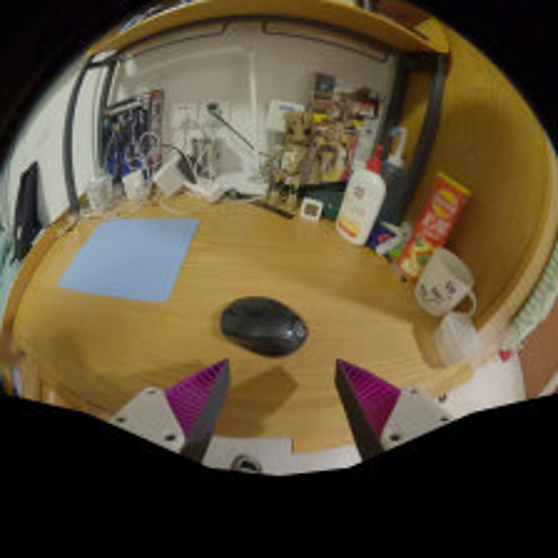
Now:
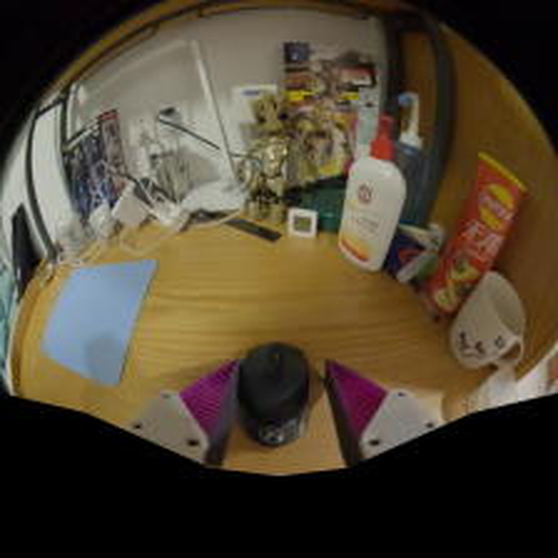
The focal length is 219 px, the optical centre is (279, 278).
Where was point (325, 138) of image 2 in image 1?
[331, 152]
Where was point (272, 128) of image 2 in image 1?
[298, 138]
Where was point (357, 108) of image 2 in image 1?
[359, 133]
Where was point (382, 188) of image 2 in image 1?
[371, 189]
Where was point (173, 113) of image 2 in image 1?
[215, 108]
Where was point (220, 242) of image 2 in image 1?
[249, 214]
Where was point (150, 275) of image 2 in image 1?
[194, 228]
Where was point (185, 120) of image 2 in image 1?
[225, 117]
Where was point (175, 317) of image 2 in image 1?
[221, 255]
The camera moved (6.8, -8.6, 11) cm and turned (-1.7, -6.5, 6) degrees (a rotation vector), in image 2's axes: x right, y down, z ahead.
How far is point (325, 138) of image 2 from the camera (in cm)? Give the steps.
Match in image 1: (331, 152)
Lens distortion: too large to triangulate
Estimated depth ≈ 35.6 cm
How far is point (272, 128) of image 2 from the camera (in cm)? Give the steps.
Match in image 1: (298, 138)
Lens distortion: too large to triangulate
Estimated depth ≈ 30.2 cm
